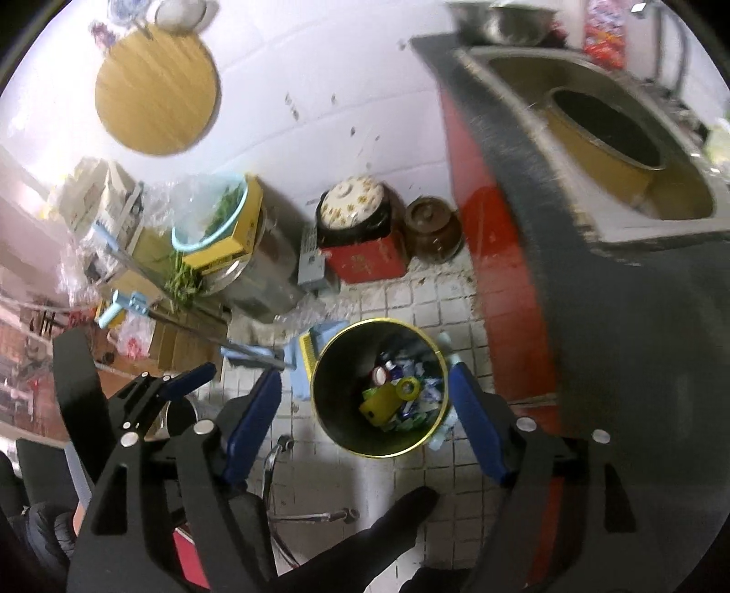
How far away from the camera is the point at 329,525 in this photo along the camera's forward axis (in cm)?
78.0

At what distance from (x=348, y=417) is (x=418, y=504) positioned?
0.452 m

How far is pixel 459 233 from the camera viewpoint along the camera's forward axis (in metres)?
0.930

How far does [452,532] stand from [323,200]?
1239 mm

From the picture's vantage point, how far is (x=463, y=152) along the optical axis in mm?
555

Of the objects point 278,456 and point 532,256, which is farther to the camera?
point 278,456

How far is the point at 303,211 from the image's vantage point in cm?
109.5

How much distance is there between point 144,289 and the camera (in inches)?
32.99

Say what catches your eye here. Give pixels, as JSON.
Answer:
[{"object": "yellow-walled basin", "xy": [593, 137]}]

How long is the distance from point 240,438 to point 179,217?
77.1cm

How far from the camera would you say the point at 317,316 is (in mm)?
1041

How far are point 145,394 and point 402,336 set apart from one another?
482 mm

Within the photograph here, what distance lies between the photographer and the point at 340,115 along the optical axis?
0.709m

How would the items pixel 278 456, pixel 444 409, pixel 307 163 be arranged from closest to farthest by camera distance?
1. pixel 444 409
2. pixel 307 163
3. pixel 278 456

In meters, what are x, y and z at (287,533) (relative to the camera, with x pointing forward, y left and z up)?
(0.800, 0.317, -0.934)

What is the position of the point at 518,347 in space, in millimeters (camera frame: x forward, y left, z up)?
(416, -254, -80)

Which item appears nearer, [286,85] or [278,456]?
[286,85]

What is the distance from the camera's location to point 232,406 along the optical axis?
0.087 m
